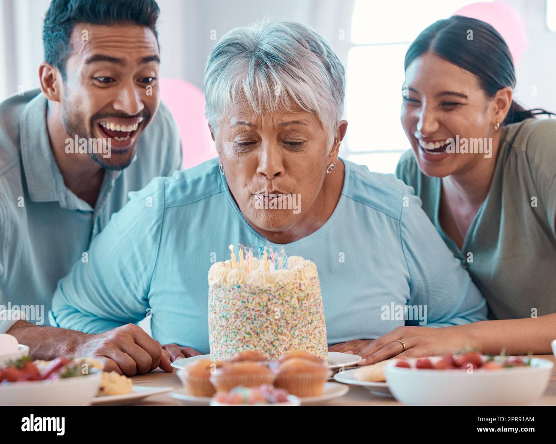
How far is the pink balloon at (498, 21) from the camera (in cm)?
248.0
